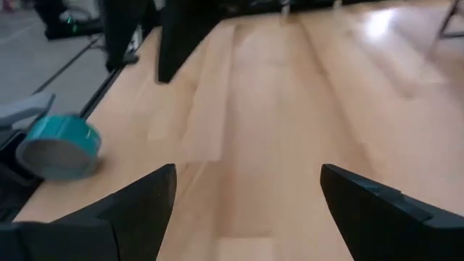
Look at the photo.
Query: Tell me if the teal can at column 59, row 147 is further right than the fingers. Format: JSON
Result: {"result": false}
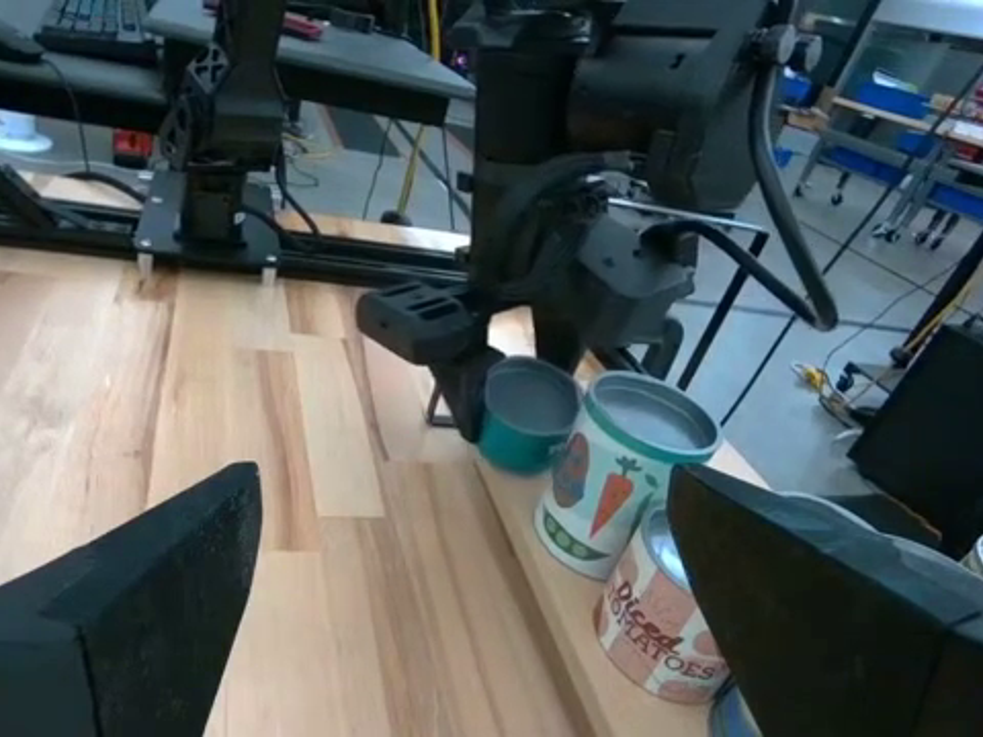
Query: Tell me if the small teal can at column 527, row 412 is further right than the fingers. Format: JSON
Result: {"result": true}
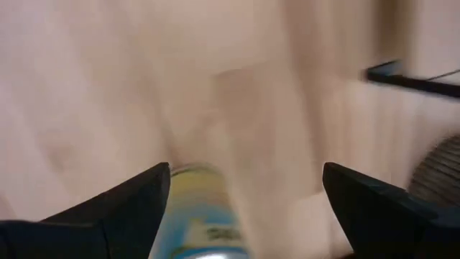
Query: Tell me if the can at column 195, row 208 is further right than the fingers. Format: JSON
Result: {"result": false}
